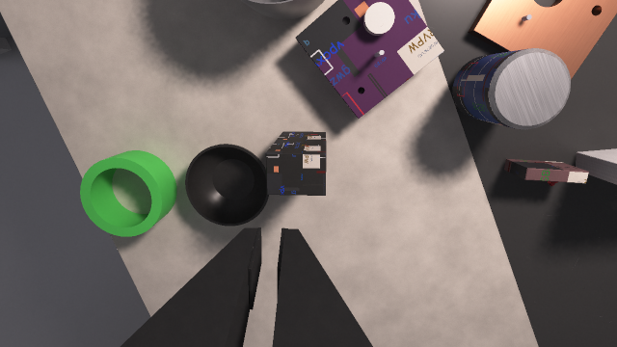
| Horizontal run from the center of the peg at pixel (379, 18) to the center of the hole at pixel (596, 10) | 9.5 inches |
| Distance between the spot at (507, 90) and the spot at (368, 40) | 5.8 inches |
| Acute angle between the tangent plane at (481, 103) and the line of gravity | 0° |
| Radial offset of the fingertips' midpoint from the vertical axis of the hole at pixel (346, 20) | 5.1 inches |
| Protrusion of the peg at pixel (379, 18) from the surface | 0.6 inches |
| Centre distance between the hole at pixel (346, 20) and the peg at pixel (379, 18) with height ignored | 1.3 inches |
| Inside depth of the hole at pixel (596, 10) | 0.5 inches |
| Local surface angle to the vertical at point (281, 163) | 90° |
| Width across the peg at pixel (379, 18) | 1.2 inches |
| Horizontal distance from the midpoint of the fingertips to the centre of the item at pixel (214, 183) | 4.6 inches |
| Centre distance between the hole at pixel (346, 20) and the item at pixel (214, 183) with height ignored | 9.2 inches |
